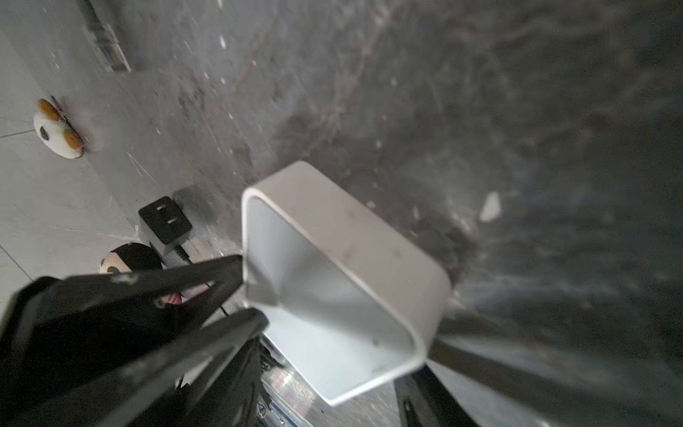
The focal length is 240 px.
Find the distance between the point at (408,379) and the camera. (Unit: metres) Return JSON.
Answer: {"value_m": 0.076}
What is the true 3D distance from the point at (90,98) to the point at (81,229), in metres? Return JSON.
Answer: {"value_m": 0.446}
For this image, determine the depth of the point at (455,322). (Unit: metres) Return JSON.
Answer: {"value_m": 0.076}
